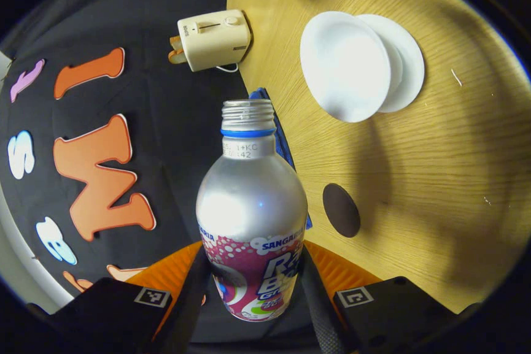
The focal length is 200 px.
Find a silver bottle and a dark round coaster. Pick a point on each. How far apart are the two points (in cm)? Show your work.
Silver bottle: pixel (250, 197), depth ≈ 8.5 cm
Dark round coaster: pixel (341, 210), depth ≈ 28.5 cm
Offset across the image ≈ 16.2 cm
Depth offset = 28.5 - 8.5 = 20.0 cm
Straight-line distance = √(offset across the image² + depth offset²) = √(16.2² + 20.0²) = 25.7 cm
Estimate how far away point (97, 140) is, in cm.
46.1
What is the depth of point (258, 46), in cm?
37.1
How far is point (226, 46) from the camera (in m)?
0.385
